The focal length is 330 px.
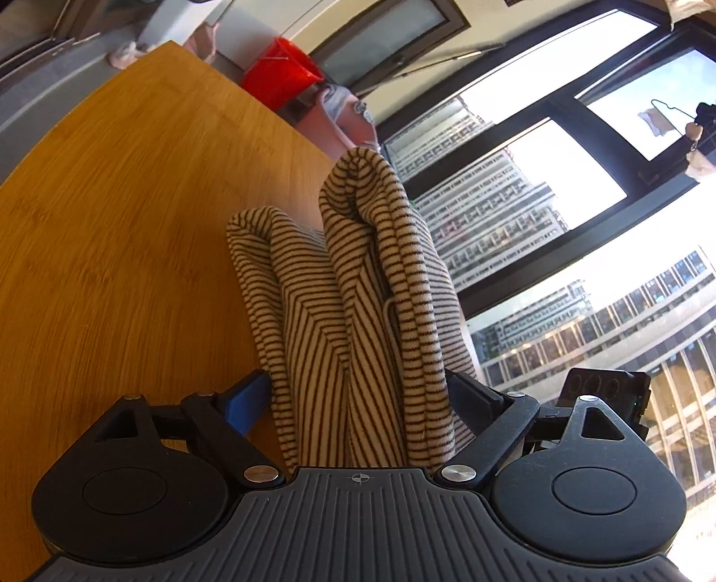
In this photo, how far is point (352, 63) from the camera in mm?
1594

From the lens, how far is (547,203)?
3.470 ft

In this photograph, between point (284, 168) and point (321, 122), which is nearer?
point (284, 168)

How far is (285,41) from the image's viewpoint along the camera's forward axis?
1.312 m

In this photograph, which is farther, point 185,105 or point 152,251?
point 185,105

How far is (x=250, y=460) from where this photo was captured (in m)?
0.065

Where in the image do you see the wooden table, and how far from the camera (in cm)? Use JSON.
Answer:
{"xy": [112, 215], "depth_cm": 12.1}

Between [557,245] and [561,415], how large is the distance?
3.332 ft

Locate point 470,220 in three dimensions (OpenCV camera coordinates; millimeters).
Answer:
(455, -305, 1281)

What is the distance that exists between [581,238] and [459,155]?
2.464ft

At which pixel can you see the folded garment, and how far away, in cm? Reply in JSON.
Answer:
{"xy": [358, 305], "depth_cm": 13.2}

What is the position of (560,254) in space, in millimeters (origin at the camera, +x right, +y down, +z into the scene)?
(632, -128, 903)

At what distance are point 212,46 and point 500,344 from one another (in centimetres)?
176.4

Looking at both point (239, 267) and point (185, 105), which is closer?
point (239, 267)

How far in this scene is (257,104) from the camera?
29.0cm

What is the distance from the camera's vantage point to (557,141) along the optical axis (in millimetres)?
1113

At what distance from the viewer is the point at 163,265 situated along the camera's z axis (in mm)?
139

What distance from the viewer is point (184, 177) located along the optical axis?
0.566 feet

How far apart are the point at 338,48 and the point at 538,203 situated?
4.507 ft
